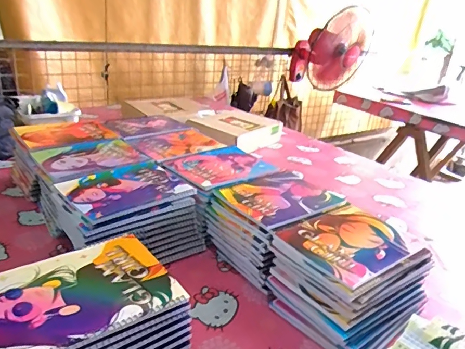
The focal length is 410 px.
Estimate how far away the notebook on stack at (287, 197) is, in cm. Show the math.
Edges: (214, 192), (344, 200)
Actual size ≈ 24.3 cm
Apparent size = sqrt((344 - 214)^2 + (200 - 192)^2) = 130 px
Distance = focal length * actual size / apparent size = 410 * 24.3 / 130 = 76.6 cm
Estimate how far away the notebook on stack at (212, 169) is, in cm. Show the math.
Edges: (162, 164), (276, 169)
Actual size ≈ 24.2 cm
Apparent size = sqrt((276 - 162)^2 + (169 - 164)^2) = 114 px
Distance = focal length * actual size / apparent size = 410 * 24.2 / 114 = 87.0 cm
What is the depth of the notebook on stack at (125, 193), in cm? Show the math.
Edges: (55, 184), (195, 193)
Actual size ≈ 24.9 cm
Apparent size = sqrt((195 - 55)^2 + (193 - 184)^2) = 140 px
Distance = focal length * actual size / apparent size = 410 * 24.9 / 140 = 72.9 cm
